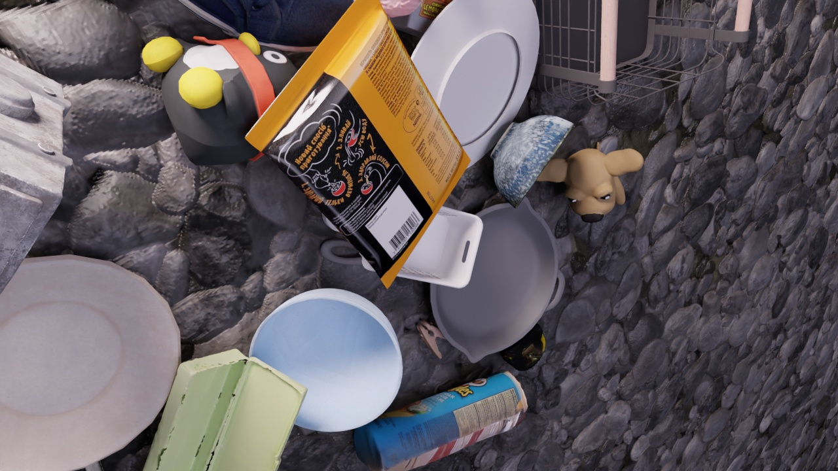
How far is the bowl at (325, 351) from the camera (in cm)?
61.0
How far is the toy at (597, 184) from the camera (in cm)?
76.4
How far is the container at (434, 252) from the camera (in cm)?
63.3
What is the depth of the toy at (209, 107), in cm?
47.6
